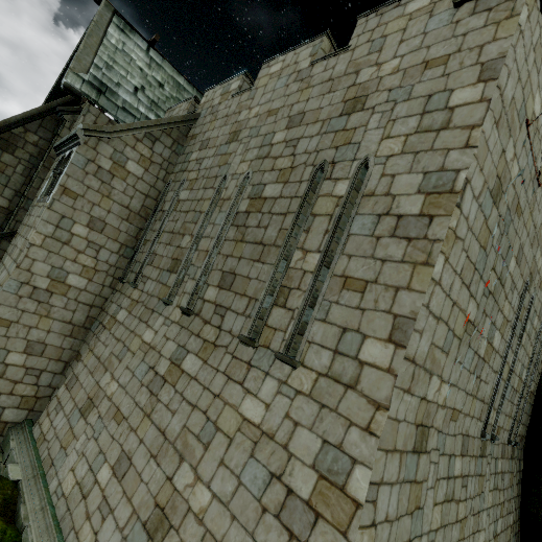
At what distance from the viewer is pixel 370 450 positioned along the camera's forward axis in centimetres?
374

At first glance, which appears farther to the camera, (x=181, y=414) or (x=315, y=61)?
(x=315, y=61)

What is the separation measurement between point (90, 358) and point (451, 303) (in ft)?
28.7

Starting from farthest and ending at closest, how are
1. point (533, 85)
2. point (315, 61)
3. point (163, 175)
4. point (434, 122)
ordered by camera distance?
point (163, 175) > point (315, 61) > point (533, 85) > point (434, 122)

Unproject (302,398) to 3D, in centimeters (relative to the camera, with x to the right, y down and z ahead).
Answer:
(43, 177, 459)

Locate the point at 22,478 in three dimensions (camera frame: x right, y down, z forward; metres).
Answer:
(-5.40, 4.52, 7.11)

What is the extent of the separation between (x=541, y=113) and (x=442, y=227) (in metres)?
4.06

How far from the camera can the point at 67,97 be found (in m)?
12.2

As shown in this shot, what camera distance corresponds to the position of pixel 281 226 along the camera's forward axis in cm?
647

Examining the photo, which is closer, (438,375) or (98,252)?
(438,375)

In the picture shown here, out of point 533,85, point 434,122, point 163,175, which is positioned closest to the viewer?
point 434,122

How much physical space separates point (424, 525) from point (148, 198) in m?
10.7

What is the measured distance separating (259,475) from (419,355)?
8.53 ft

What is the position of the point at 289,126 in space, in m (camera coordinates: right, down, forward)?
(0.42, -3.24, 7.63)

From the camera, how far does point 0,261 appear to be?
1144 centimetres

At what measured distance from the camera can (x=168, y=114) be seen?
14122mm

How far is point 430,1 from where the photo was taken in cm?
618

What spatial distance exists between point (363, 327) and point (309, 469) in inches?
74.5

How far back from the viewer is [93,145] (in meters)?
9.75

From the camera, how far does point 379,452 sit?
373 centimetres

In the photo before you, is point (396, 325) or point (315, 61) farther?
point (315, 61)

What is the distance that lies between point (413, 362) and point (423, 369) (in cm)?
38

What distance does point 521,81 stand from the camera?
522 centimetres
